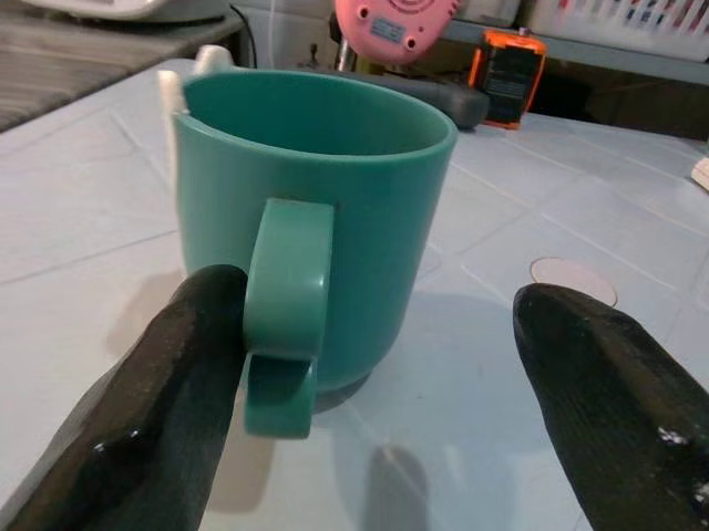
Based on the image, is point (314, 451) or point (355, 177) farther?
point (314, 451)

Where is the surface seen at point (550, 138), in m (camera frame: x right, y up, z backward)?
(0.207, 0.134, -0.474)

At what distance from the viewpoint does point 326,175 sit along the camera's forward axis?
0.314 feet

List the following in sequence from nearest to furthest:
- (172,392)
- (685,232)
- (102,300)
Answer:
(172,392) < (102,300) < (685,232)

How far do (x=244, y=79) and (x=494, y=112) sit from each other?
0.384 metres

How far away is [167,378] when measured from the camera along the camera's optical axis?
6.1 centimetres

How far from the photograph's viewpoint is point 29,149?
29.0 cm

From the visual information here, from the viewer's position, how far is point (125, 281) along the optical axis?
199mm

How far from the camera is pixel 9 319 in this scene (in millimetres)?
172

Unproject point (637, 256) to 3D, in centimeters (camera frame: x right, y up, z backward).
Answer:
(18.2, 0.5, -28.5)

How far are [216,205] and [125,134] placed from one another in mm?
277

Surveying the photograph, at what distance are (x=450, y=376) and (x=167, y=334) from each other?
133mm

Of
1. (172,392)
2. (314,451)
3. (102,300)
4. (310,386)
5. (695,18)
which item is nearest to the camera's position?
(172,392)

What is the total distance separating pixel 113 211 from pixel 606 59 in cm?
54.7

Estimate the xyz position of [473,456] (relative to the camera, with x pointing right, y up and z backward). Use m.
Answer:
(0.040, -0.065, -0.151)

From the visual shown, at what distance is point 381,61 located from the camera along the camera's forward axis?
18.90 inches

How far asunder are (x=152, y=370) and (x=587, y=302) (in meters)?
0.077

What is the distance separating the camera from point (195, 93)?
13.1cm

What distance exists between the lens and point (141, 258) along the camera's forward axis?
0.700 ft

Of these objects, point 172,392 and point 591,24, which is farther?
point 591,24

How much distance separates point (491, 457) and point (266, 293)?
0.114 meters

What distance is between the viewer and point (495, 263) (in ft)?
0.830
